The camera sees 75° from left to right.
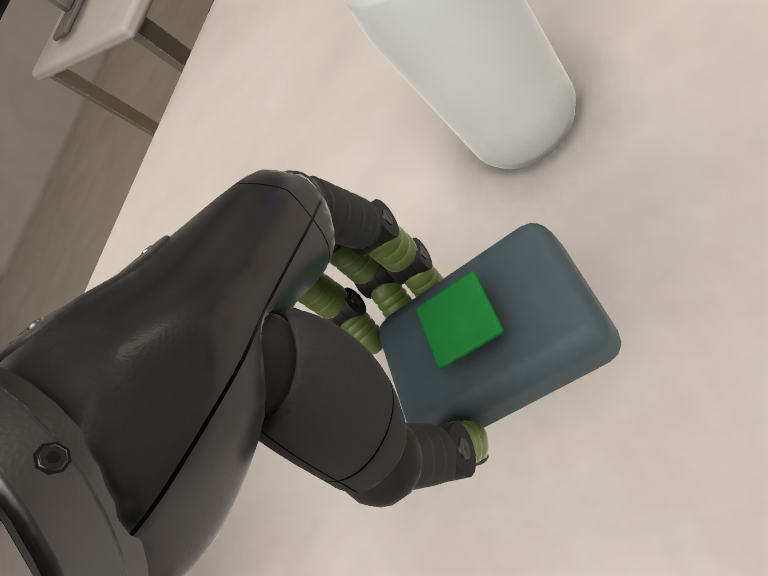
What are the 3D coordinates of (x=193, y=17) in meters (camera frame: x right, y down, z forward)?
(-1.229, -1.745, 3.241)

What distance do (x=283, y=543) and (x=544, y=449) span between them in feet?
0.685

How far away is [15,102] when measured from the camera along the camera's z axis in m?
3.913

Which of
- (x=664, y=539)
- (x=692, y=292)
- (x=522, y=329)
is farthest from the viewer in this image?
(x=692, y=292)

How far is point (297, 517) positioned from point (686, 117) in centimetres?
36.1

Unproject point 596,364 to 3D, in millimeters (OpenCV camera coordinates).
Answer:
(70, 25, 164)

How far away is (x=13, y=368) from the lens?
2.94 inches

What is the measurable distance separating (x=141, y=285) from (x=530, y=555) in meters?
0.251

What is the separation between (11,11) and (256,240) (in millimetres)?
5085

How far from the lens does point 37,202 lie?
412.1cm

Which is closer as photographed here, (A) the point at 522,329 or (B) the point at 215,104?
(A) the point at 522,329

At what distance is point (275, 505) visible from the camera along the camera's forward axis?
38.2cm

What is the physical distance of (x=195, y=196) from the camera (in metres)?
0.641

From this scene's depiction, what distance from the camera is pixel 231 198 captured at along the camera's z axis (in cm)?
12.0

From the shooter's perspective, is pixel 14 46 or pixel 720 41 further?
pixel 14 46

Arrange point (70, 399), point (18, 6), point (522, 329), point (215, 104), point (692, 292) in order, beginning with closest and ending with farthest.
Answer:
point (70, 399) < point (522, 329) < point (692, 292) < point (215, 104) < point (18, 6)

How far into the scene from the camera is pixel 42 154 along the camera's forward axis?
4092mm

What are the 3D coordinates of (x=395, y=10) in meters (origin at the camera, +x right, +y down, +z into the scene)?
(0.005, -0.129, 0.234)

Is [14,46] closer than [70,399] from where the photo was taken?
No

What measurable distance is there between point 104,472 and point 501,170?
0.328 metres

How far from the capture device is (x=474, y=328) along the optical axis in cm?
16.6

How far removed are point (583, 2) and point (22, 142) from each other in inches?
189.36

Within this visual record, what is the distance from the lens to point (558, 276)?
16.6 centimetres
